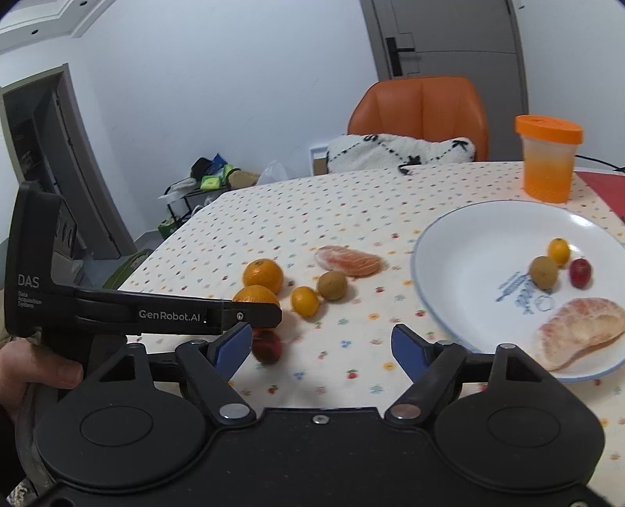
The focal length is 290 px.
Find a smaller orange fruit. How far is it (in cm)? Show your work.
Location: (304, 302)
Opposite edges: (301, 286), (308, 317)
Span in pixels = sqrt((308 - 301)^2 + (317 - 286)^2) = 32 px
True span: about 2.6 cm
Depth = focal length * true span / span in pixels = 290 * 2.6 / 32 = 23.6 cm
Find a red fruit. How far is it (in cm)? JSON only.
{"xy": [265, 344], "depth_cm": 20.4}
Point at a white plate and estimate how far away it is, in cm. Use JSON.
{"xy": [480, 249], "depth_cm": 24.3}
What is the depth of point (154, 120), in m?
1.82
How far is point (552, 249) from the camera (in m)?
0.20
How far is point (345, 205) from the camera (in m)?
0.41
